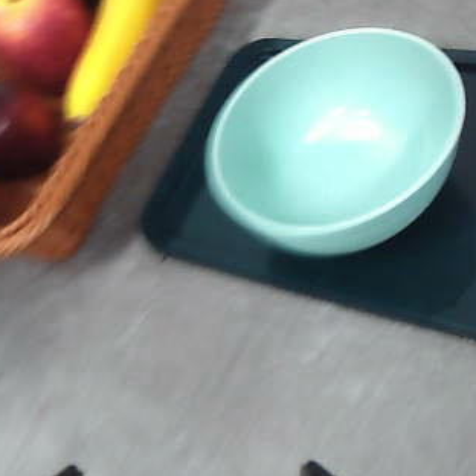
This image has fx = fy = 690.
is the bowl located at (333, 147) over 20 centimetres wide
No
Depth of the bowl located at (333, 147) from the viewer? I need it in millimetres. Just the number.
379
